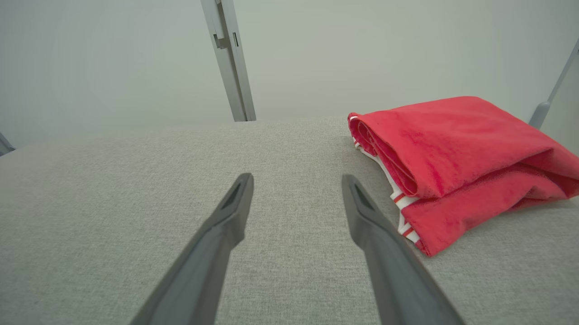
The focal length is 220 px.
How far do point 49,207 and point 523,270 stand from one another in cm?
50.1

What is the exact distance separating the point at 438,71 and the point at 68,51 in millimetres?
1119

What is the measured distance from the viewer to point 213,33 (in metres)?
0.619

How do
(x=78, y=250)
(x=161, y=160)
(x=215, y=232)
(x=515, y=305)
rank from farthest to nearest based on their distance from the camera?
(x=161, y=160)
(x=78, y=250)
(x=515, y=305)
(x=215, y=232)

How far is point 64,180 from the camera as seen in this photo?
0.320 metres

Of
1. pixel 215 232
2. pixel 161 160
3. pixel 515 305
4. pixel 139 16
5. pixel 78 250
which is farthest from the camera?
pixel 139 16

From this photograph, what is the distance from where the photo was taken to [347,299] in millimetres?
159

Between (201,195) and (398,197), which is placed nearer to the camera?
(398,197)

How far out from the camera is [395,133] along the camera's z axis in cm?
21.6

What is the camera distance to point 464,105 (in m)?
0.270

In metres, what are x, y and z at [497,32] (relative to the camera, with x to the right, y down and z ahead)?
(0.577, -0.354, 0.582)

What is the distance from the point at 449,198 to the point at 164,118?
2.722ft

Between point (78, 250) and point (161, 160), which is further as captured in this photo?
point (161, 160)

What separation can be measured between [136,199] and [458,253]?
1.091ft

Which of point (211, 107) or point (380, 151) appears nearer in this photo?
point (380, 151)

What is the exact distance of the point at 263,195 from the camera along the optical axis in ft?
0.815

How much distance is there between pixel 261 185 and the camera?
261mm

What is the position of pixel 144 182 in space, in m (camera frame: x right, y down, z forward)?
(-0.189, 0.029, 0.290)

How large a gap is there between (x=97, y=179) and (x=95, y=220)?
0.308ft

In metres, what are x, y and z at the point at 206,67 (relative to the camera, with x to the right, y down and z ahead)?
(-0.248, -0.280, 0.671)

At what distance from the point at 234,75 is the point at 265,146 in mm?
447

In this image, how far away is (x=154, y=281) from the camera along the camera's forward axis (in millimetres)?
183

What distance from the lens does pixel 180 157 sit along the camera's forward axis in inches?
13.11
